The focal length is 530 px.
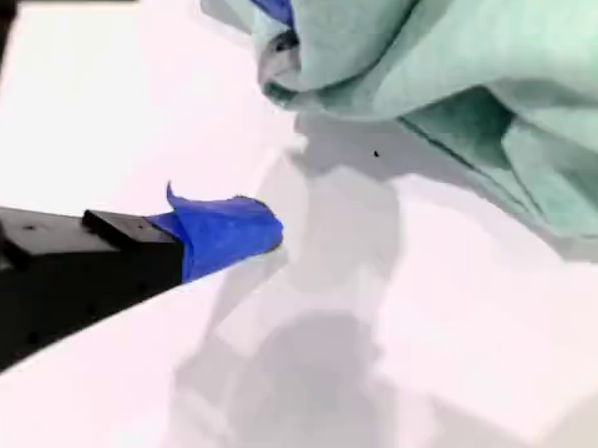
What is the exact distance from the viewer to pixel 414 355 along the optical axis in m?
0.123

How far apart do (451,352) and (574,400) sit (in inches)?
1.03

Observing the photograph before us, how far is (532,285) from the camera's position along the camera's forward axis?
0.357 feet

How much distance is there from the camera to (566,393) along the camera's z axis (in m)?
0.099

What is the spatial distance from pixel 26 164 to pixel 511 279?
26.2 cm

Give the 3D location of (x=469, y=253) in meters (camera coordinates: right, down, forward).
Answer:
(0.038, 0.007, 0.120)

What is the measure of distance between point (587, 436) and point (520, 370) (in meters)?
0.017

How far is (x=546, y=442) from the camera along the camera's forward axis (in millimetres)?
99

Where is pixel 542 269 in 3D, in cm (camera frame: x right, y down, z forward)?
(5.0, 1.0, 10.9)

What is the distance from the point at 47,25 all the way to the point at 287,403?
267 millimetres

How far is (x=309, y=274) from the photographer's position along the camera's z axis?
150 mm

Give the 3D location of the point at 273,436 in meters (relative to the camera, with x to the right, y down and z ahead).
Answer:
(-0.007, 0.064, 0.146)

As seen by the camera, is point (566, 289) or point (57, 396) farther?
point (57, 396)

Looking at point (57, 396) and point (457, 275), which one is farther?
point (57, 396)

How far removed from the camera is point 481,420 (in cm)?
10.9

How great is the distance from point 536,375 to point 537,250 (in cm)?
2.8

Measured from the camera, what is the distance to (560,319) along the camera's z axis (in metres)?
0.104

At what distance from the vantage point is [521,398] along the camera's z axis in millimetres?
105

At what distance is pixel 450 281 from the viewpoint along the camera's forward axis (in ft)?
0.398
